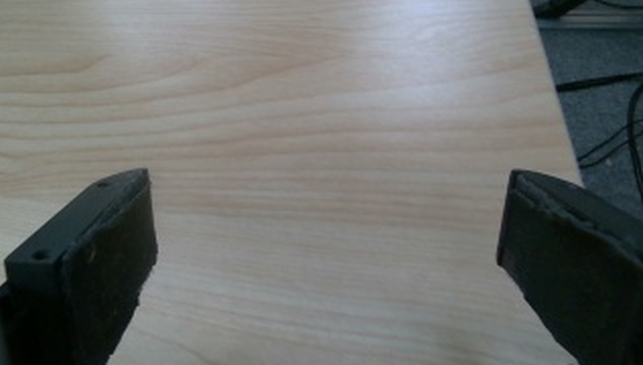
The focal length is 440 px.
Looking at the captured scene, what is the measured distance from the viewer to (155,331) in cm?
12.6

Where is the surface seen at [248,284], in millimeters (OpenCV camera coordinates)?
(-22, 31, 133)

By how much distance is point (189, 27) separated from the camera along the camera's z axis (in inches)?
8.55

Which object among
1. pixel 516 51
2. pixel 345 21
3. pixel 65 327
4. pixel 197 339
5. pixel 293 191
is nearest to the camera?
pixel 65 327

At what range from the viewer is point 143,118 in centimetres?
17.9

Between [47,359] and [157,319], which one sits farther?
[157,319]

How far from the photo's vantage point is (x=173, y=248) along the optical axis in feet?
0.464

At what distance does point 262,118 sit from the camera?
175mm

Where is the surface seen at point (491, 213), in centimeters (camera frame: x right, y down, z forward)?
(5.4, 1.0, 14.4)

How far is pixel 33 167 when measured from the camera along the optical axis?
0.165 meters

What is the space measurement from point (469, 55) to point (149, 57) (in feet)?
0.480

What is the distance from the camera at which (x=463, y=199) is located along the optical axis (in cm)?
14.8

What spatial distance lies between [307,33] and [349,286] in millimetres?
128

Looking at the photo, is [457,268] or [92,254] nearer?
[92,254]

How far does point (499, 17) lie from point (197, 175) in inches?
6.13

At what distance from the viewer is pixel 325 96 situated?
18.1cm

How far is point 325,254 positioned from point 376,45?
10.7 centimetres

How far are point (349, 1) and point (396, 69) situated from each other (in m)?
0.059

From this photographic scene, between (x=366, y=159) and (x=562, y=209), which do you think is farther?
(x=366, y=159)

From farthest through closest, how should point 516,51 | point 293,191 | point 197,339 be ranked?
1. point 516,51
2. point 293,191
3. point 197,339

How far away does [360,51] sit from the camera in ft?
0.647

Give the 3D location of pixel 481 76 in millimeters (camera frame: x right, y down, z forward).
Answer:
(65, -44, 183)

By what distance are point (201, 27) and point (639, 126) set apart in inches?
48.95
